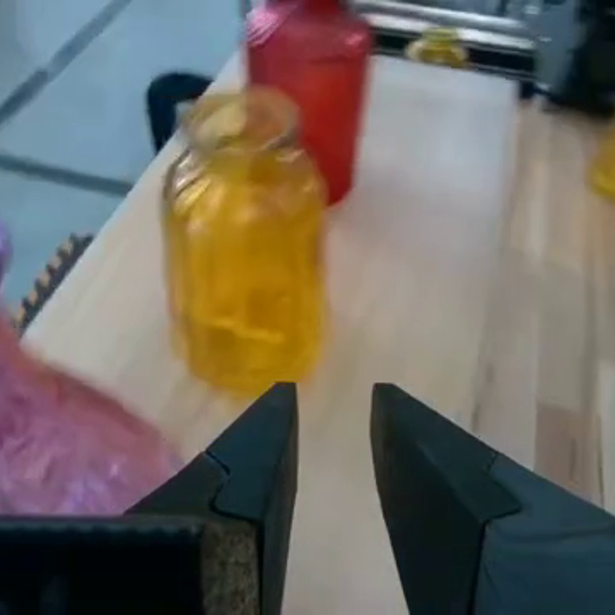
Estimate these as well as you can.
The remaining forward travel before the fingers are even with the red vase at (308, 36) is 0.160 meters.
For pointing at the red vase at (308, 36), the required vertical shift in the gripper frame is up.
